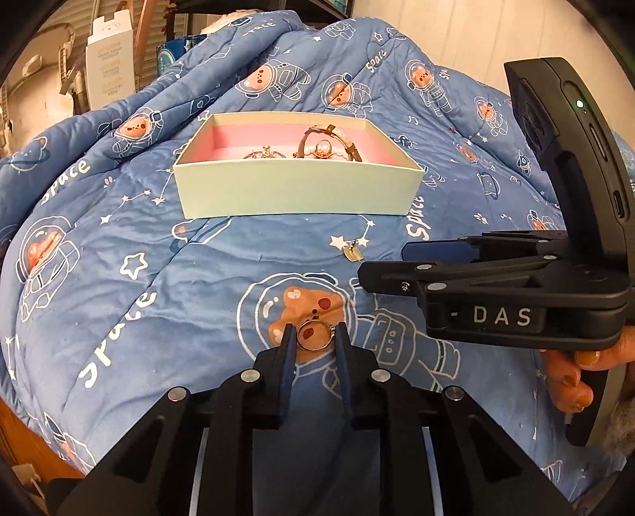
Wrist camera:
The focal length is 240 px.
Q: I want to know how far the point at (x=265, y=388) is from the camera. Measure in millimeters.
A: about 74 mm
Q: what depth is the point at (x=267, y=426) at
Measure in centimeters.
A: about 6.5 cm
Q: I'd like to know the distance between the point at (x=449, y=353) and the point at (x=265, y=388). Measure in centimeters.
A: about 10.7 cm
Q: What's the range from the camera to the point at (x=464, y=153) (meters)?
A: about 0.401 m
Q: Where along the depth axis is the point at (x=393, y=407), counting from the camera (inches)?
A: about 2.3 in
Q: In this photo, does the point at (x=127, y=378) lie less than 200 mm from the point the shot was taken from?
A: yes
